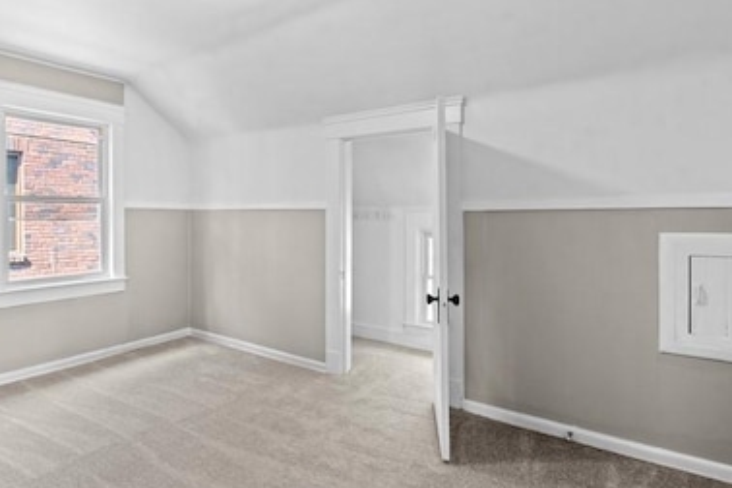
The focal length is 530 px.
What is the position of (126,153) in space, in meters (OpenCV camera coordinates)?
(-2.11, -0.79, 4.31)

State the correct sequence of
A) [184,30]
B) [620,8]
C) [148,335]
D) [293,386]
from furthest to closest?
[148,335] → [293,386] → [184,30] → [620,8]

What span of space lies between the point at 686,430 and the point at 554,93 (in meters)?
1.86

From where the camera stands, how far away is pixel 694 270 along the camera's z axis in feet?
9.56

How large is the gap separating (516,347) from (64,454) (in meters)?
2.63

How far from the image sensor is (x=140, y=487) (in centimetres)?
235

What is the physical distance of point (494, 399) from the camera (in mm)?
3497

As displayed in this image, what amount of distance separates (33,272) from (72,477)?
6.66ft

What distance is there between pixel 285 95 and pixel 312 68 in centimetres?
44

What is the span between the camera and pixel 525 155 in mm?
3312

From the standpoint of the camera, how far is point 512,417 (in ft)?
11.2

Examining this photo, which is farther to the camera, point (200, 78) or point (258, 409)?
point (200, 78)

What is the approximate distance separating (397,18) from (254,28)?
92 cm

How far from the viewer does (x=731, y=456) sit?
286 centimetres

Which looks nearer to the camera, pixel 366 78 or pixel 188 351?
pixel 366 78

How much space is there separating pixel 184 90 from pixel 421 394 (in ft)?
9.83

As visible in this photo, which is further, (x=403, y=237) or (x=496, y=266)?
(x=403, y=237)

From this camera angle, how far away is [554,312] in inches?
129

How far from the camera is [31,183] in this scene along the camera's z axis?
368cm

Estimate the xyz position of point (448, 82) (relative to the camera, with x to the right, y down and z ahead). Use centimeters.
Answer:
(48, -102, 340)

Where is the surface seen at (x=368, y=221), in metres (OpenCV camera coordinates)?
(-0.02, -0.22, 5.23)

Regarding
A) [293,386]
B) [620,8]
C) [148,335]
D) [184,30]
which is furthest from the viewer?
[148,335]

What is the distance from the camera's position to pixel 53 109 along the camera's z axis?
12.2 feet
